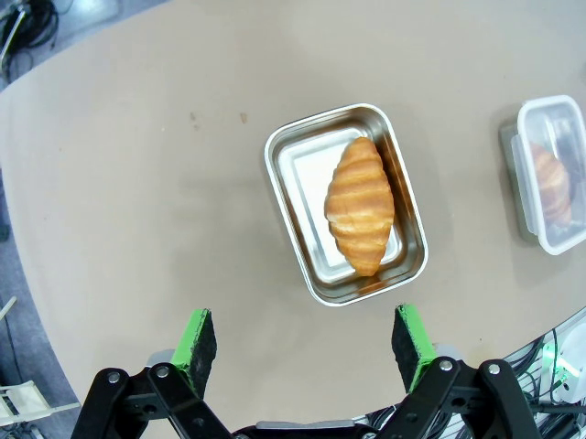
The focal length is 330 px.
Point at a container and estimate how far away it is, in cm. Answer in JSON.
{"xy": [304, 150], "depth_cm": 35.6}
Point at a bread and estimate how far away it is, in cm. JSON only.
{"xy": [359, 201], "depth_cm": 32.2}
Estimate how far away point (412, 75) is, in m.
0.350
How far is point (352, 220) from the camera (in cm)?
32.5
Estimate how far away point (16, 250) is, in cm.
117.2
